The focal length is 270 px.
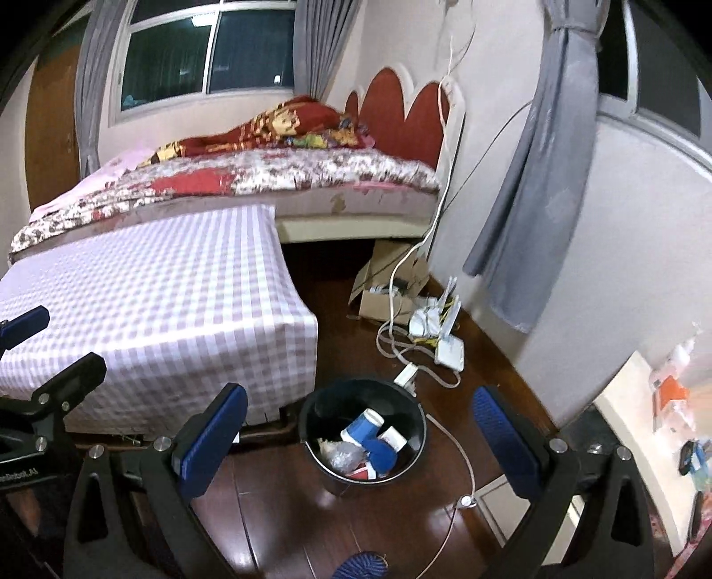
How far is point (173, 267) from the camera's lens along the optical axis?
441 mm

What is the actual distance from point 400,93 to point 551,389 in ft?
4.889

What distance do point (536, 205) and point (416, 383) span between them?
631 millimetres

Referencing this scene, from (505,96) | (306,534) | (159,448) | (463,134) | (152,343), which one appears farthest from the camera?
(463,134)

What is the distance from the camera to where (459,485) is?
1.891ft

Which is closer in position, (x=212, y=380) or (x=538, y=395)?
(x=212, y=380)

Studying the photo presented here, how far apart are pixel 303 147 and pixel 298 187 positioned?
752 millimetres

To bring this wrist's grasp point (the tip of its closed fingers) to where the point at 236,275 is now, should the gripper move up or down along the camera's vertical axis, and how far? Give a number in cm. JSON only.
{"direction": "up", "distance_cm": 9.2}

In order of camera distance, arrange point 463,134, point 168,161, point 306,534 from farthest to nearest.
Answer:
point 168,161, point 463,134, point 306,534

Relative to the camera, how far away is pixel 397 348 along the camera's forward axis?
0.953 m

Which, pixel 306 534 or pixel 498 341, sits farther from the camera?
pixel 498 341

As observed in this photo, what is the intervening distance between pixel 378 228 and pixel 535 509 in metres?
1.055

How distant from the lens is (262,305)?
14.99 inches

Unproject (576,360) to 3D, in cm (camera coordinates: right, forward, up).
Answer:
(63.2, 59.5, -15.3)

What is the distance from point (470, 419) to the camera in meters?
0.749

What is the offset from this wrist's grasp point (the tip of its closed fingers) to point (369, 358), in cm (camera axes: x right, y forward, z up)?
(3.3, 77.4, -13.4)

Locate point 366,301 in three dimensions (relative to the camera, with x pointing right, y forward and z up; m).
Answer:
(0.028, 1.013, 0.022)

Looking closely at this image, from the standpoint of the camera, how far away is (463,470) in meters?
0.611

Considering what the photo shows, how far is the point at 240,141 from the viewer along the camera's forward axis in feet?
4.406

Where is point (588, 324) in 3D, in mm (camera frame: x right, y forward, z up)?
(633, 556, -46)

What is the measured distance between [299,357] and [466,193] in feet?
2.961

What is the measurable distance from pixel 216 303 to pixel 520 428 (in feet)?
1.341

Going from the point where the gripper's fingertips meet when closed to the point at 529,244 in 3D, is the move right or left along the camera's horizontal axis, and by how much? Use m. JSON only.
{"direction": "right", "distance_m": 0.409}

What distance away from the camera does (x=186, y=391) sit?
1.190ft

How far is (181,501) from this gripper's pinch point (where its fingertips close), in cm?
9.7

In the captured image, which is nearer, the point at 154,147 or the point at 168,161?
the point at 168,161

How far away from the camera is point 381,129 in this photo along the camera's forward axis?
1321 mm
